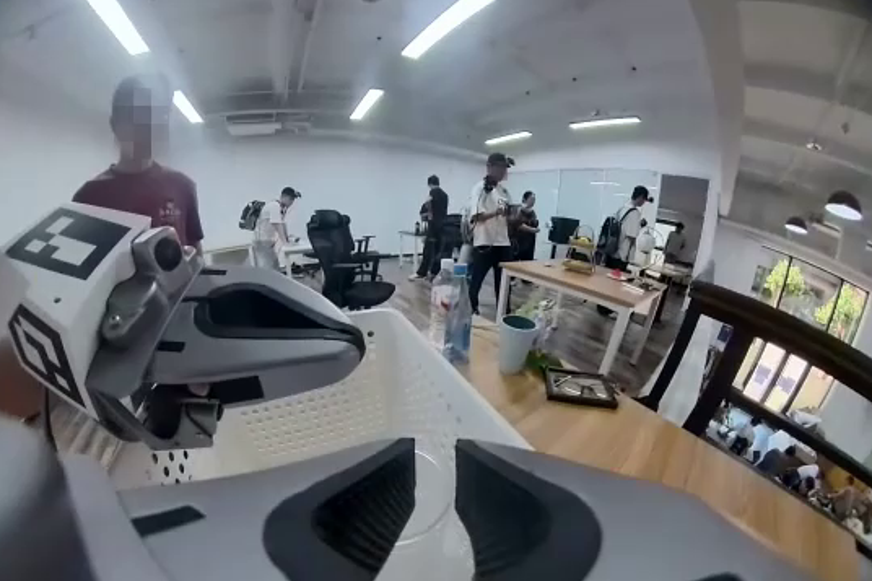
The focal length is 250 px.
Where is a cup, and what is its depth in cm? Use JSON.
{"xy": [519, 331], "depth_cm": 48.6}
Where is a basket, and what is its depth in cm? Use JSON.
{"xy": [404, 391], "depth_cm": 28.6}
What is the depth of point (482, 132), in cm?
472.2
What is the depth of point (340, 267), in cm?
182.3
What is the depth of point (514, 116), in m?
4.11
